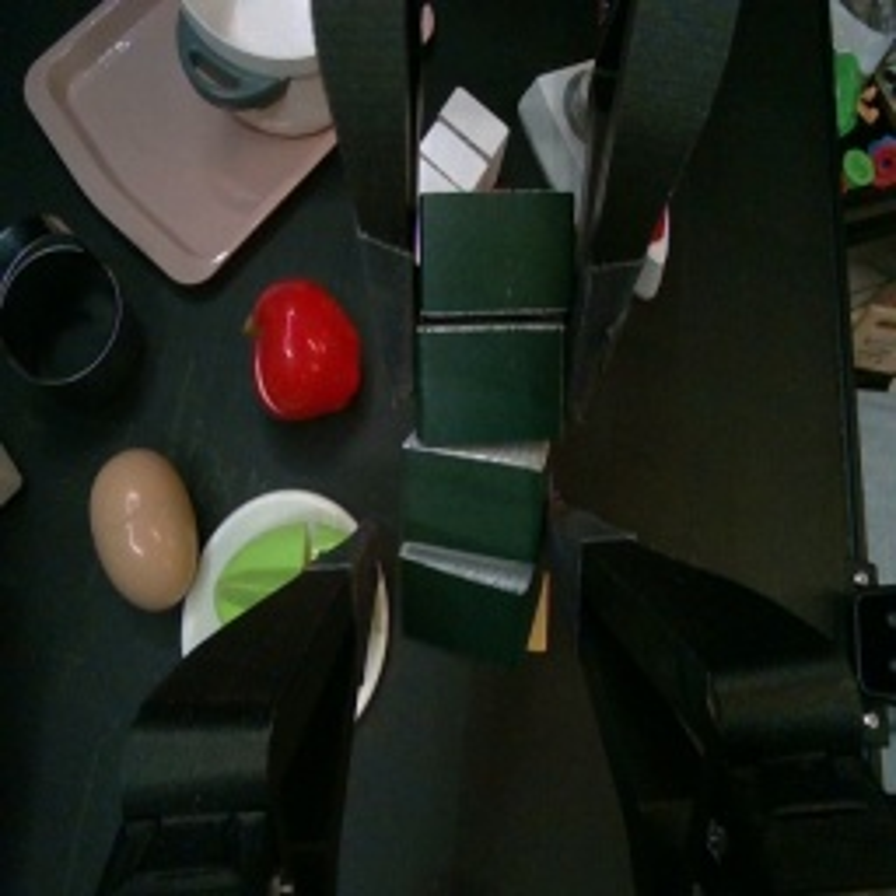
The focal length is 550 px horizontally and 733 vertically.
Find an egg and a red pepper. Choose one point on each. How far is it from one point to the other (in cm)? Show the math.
Egg: pixel (141, 519), depth ≈ 24.5 cm
Red pepper: pixel (306, 344), depth ≈ 26.8 cm
Difference across the image ≈ 9.2 cm
Depth difference = 26.8 − 24.5 = 2.3 cm
Straight-line distance = √(difference across the image² + depth difference²) = √(9.2² + 2.3²) = 9.5 cm
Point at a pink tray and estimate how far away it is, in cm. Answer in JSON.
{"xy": [141, 159], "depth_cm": 32.3}
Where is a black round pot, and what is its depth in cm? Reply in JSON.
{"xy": [54, 299], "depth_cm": 29.0}
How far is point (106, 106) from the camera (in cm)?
32.7
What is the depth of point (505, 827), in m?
0.271
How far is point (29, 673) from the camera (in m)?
0.259
